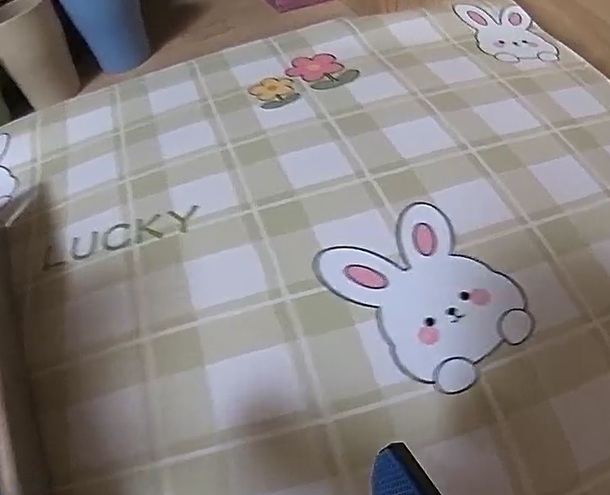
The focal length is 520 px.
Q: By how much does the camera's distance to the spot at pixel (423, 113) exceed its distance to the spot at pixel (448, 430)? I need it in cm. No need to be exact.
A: roughly 13 cm
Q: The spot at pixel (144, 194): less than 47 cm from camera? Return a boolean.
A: true
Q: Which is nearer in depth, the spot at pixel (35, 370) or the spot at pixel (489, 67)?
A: the spot at pixel (35, 370)
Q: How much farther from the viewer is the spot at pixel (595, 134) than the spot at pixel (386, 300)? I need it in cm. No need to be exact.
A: roughly 7 cm
